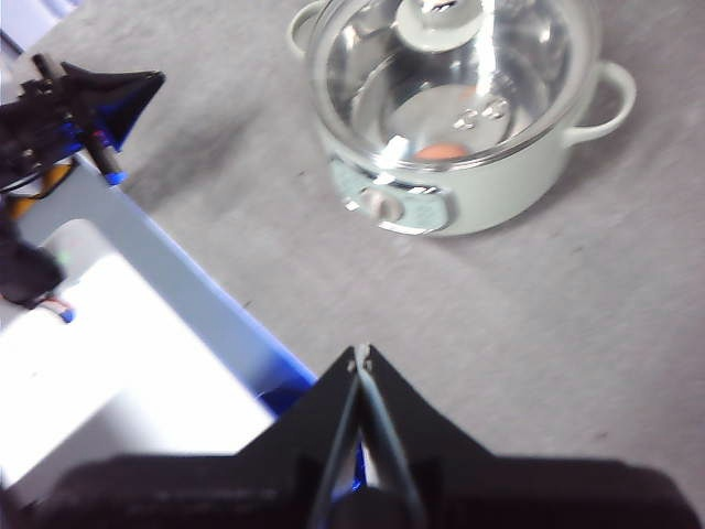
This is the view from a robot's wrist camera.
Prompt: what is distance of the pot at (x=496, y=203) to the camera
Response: 0.427 m

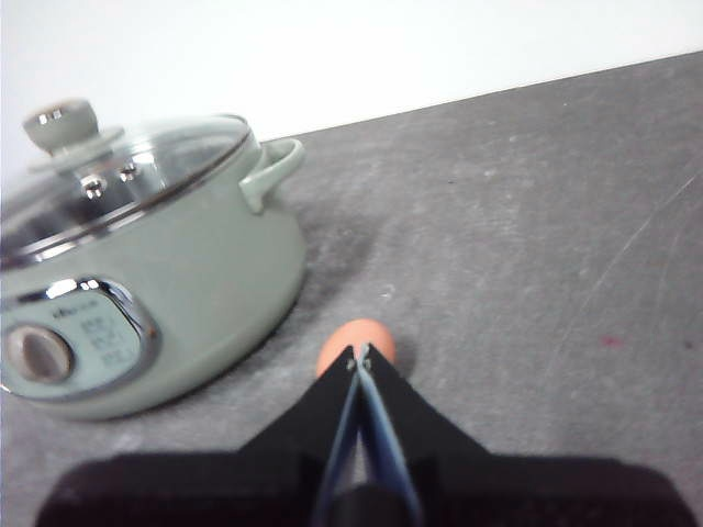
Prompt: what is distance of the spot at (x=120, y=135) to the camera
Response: 0.364 m

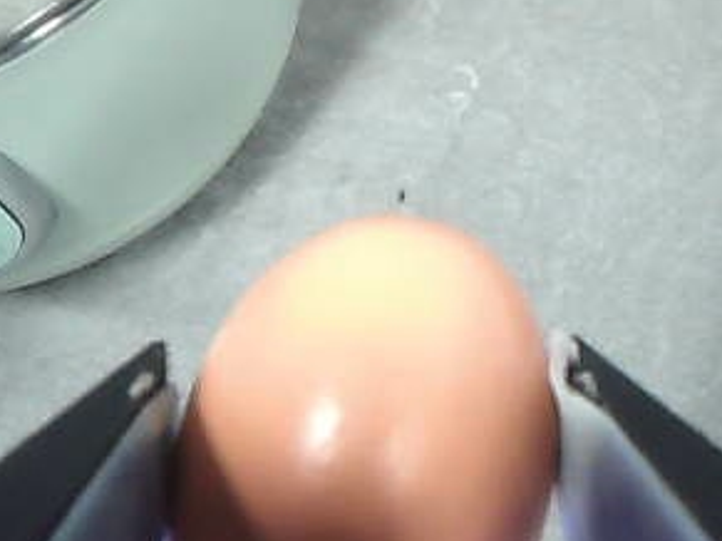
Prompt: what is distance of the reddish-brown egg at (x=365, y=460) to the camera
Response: 0.108 m

